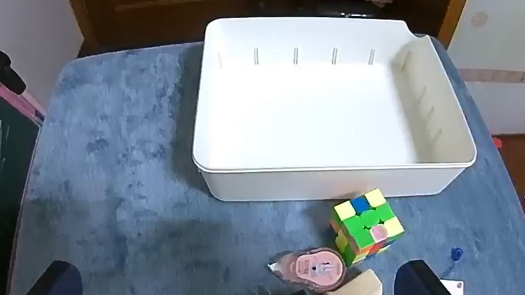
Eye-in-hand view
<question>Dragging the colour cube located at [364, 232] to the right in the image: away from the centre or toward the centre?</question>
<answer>away from the centre</answer>
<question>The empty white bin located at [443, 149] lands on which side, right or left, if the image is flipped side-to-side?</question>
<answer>left</answer>
